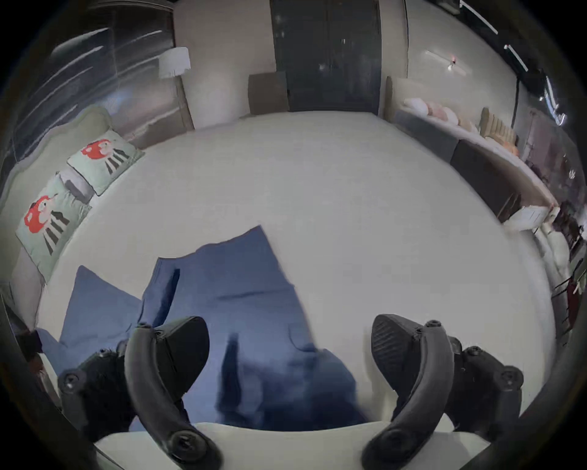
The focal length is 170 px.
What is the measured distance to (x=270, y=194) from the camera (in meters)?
0.291

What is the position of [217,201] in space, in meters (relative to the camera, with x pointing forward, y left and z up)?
(0.292, 0.137, 0.063)

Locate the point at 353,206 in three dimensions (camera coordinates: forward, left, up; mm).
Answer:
(257, -93, 46)

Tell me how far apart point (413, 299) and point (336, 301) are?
0.089m

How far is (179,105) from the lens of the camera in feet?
5.222

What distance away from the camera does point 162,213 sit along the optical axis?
291 millimetres

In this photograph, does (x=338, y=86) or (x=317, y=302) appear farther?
(x=338, y=86)

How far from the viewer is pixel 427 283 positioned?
0.533 feet

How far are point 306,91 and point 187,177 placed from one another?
2.370 meters

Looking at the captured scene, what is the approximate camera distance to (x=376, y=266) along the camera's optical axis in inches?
7.30

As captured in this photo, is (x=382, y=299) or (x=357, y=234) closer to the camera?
(x=382, y=299)

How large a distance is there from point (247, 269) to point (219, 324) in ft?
0.220

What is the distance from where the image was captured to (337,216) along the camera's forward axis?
244 mm

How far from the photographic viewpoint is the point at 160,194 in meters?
0.348

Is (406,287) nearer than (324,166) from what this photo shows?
Yes

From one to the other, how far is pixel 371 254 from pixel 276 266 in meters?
0.114

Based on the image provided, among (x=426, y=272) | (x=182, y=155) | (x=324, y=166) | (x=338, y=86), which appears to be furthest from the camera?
(x=338, y=86)

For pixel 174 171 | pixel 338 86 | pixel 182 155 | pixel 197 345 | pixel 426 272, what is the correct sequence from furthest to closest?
pixel 338 86 > pixel 182 155 > pixel 174 171 > pixel 426 272 > pixel 197 345

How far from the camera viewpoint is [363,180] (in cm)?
30.7

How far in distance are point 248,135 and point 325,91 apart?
2.139m

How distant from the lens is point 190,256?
0.688ft

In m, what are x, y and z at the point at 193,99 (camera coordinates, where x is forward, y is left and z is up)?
(1.690, 1.421, 1.930)

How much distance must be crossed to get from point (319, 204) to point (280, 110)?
1527 millimetres
